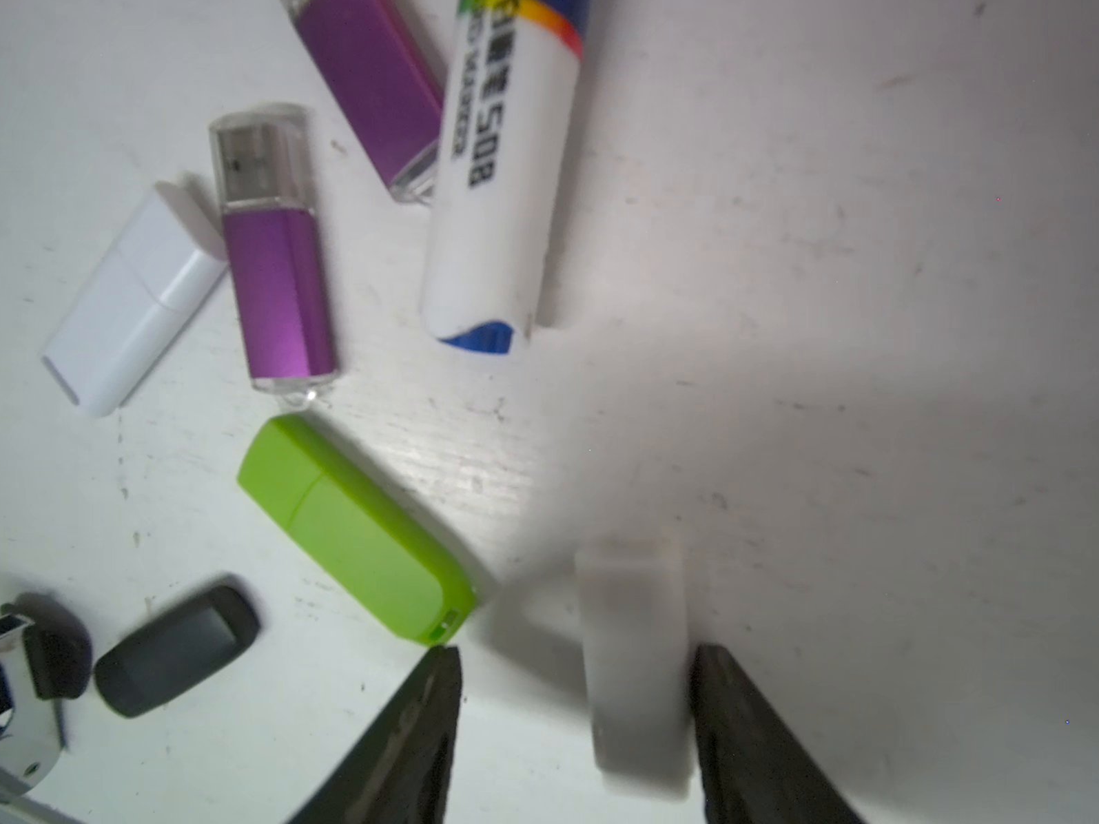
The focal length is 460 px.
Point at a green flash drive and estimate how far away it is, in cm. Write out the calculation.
Pixel: (344, 521)
Endpoints: (256, 438), (457, 627)
Span in pixels = √((457 - 256)² + (627 - 438)²) = 276 px
Actual span ≈ 5.7 cm
Distance from the camera = focal length · actual span / span in pixels = 460 · 5.7 / 276 = 9.5 cm
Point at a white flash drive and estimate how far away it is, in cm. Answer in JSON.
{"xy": [160, 268], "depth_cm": 9.6}
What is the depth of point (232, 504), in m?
0.117
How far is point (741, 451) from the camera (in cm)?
8.5
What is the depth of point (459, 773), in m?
0.118
